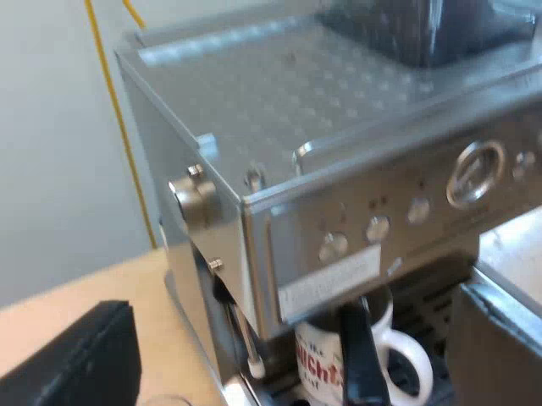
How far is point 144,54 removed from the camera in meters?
0.379

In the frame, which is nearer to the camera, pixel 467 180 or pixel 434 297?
pixel 467 180

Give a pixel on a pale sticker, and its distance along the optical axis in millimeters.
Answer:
[330,283], 294 millimeters

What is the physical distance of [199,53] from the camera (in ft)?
1.250

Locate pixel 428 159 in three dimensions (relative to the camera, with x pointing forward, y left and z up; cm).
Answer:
(28.1, -8.2, 3.1)

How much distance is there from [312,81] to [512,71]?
0.121 m

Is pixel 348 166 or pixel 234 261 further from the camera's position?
pixel 234 261

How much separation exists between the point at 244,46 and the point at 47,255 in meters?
0.819

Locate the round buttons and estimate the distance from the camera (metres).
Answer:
[377,228], 0.290 metres

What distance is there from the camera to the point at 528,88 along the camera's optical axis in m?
0.303

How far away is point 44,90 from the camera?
89.8 cm

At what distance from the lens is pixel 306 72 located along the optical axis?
0.344 meters

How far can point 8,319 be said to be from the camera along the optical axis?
2.034 ft

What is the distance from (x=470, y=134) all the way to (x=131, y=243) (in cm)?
95.9

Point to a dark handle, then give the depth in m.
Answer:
(360,355), 0.314 m

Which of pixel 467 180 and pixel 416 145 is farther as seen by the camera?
pixel 467 180

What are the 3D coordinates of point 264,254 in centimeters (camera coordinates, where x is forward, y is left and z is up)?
(25.5, 0.7, -1.9)

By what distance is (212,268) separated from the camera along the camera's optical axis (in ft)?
1.098

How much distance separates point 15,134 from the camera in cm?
90.8

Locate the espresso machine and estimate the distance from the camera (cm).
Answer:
(339, 110), 29.7 cm

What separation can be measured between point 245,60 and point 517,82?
179 mm
